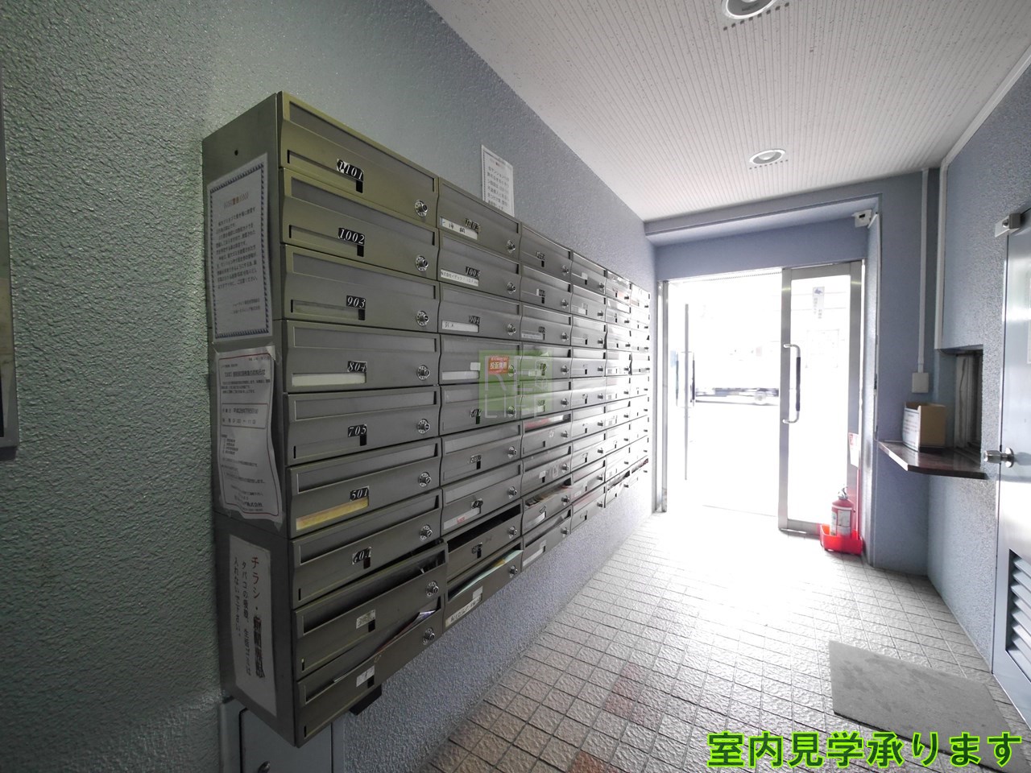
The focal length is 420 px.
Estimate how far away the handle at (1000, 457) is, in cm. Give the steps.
Endpoints: (982, 453), (1015, 460)
Actual size ≈ 13.4 cm
Apparent size = √((1015 − 982)² + (460 − 453)²) = 34 px
Depth = focal length × actual size / apparent size = 420 × 13.4 / 34 = 165.5 cm
